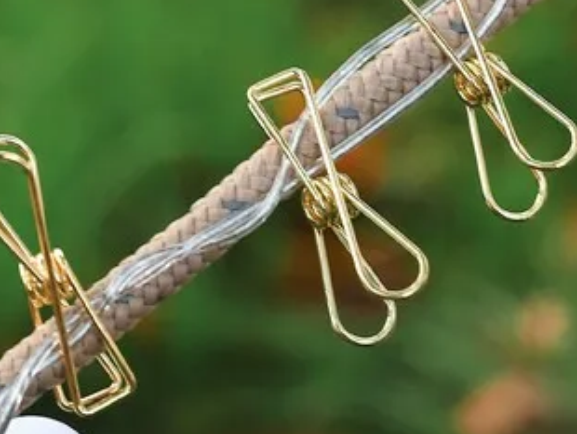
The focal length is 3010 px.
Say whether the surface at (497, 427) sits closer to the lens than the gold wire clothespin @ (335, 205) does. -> nope
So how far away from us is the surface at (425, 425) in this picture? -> 94.5 centimeters
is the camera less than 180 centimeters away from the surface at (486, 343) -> yep
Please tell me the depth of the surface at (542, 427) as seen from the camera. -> 94.3 centimeters
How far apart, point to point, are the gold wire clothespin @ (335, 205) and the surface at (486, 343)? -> 58.2 centimeters
